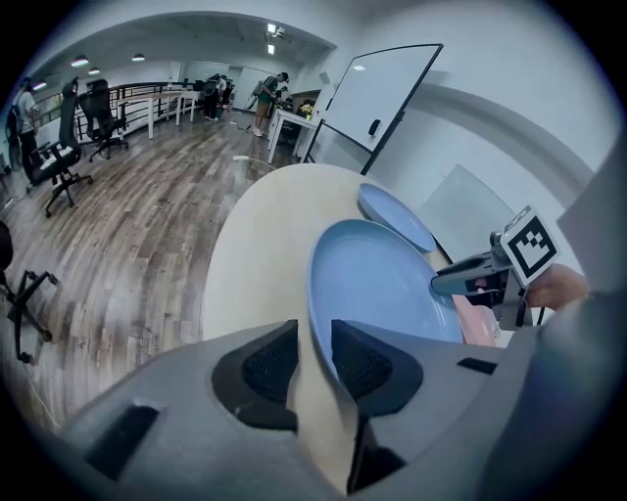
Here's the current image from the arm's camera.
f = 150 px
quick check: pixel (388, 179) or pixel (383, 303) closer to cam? pixel (383, 303)
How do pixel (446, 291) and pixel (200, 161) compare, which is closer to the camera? pixel (446, 291)
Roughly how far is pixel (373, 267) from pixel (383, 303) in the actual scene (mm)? 50
